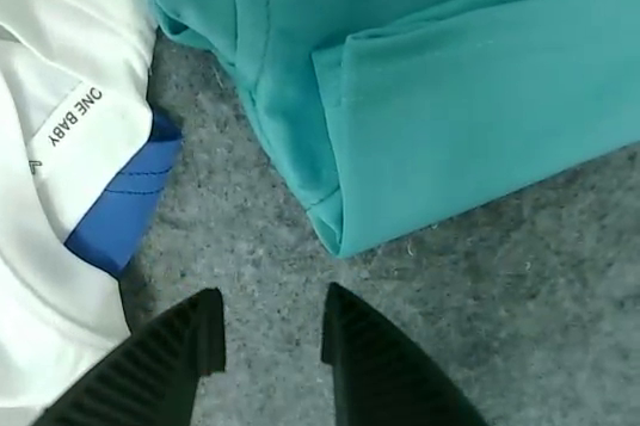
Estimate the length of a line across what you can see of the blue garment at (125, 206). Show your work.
Real span ~ 5.3 cm
Opposite edges: (89, 262), (178, 128)
Span in pixels = sqrt((178 - 89)**2 + (262 - 128)**2) = 161 px
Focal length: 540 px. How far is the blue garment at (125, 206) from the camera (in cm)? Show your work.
Depth = focal length * real span / span in pixels = 540 * 5.3 / 161 = 17.8 cm
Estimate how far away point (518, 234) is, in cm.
19.7
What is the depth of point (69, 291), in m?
0.168
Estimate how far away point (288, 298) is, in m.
0.205
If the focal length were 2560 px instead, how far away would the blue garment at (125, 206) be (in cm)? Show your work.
Depth = focal length * real span / span in pixels = 2560 * 5.3 / 161 = 84.3 cm
